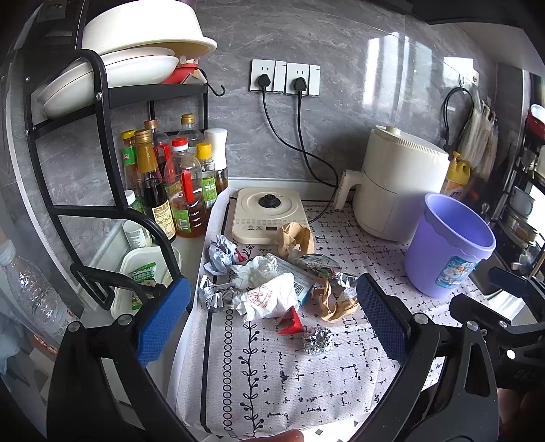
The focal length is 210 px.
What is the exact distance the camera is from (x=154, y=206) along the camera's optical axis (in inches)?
14.57

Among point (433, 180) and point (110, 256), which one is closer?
point (110, 256)

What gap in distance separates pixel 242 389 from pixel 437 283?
1.270 feet

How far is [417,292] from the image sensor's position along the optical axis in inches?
13.59

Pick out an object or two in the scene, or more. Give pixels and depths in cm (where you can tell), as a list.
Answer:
- foil ball [318, 340]: 24.9 cm
- red cone [292, 323]

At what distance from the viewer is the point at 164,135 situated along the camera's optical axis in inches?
16.59

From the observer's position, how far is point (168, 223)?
409mm

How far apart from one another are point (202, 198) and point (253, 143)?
21.9 centimetres

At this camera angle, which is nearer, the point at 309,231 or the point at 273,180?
the point at 309,231

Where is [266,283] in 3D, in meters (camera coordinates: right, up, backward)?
(-0.008, -0.095, -0.293)

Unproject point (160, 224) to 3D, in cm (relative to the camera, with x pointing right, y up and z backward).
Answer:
(-23.2, -1.3, -39.4)

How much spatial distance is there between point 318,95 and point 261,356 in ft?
1.896

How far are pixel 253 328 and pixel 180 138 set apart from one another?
0.366 m

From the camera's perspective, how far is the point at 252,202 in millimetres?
542

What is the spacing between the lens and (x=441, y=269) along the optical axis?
28.6 centimetres

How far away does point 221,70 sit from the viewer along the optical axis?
0.427 metres

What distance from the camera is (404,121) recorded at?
512 millimetres

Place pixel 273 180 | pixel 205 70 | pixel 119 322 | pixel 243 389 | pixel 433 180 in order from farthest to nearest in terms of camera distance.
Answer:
pixel 273 180 → pixel 205 70 → pixel 433 180 → pixel 243 389 → pixel 119 322
